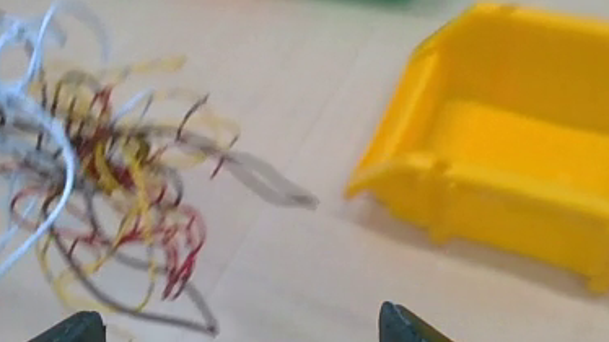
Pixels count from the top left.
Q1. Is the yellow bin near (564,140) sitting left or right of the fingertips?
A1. Right

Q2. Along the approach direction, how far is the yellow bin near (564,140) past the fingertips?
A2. 21.4 cm

